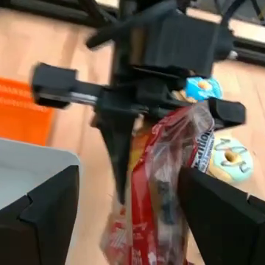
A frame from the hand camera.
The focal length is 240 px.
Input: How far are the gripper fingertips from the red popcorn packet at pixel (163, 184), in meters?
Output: 0.016 m
